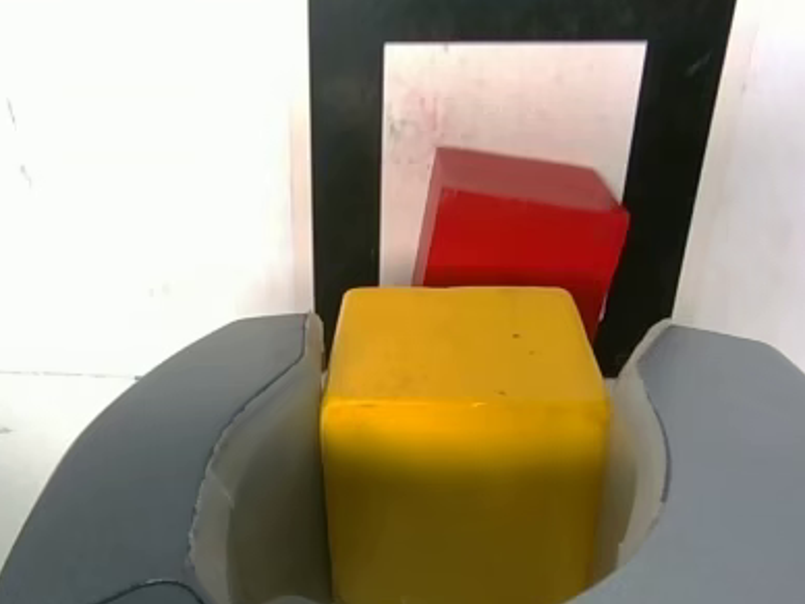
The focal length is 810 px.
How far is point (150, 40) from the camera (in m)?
0.20
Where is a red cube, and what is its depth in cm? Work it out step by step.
Location: (509, 221)
Endpoints: (427, 203), (616, 260)
Apparent span = sqrt((616 - 427)^2 + (260 - 203)^2) = 197 px
Physical span ≈ 4.2 cm
Depth = focal length * physical span / apparent span = 810 * 4.2 / 197 = 17.3 cm
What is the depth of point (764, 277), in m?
0.21
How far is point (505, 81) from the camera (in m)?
0.19
